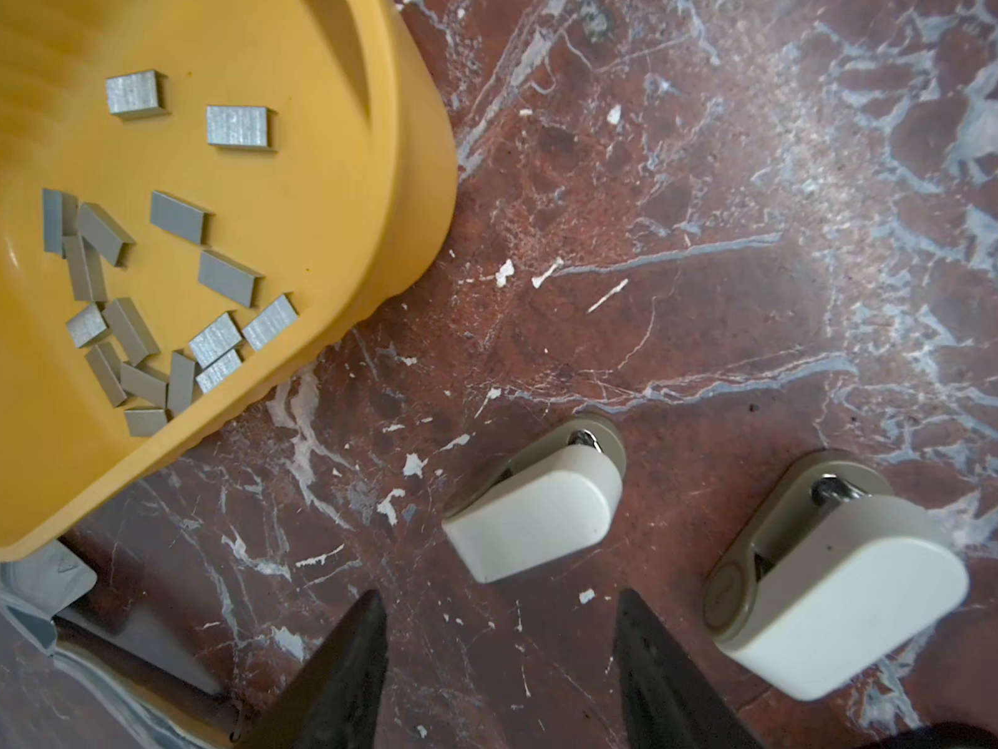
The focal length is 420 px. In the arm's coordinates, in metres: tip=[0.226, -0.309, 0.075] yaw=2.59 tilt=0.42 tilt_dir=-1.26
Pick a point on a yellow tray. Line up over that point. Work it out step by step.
Yellow tray: pixel (334, 211)
Where the gripper would land: (529, 538)
Offset right in the image ≈ -0.083 m
Offset up in the image ≈ 0.092 m
Image right, in the arm's axes = (cos(yaw), sin(yaw)) = (cos(2.59), sin(2.59)) = (-0.852, 0.524)
Image up, in the arm's axes = (-sin(yaw), cos(yaw)) = (-0.524, -0.852)
Move = offset right × image right + offset up × image up = -0.083 × (-0.852, 0.524) + 0.092 × (-0.524, -0.852) = (0.023, -0.122) m
Target = tip + move = (0.226, -0.309) + (0.023, -0.122) = (0.249, -0.431) m
Length of the move = √(0.023² + (-0.122)²) = 0.124 m
Lined up before moving (within 0.02 m)? 0.124 ≥ 0.02, so no
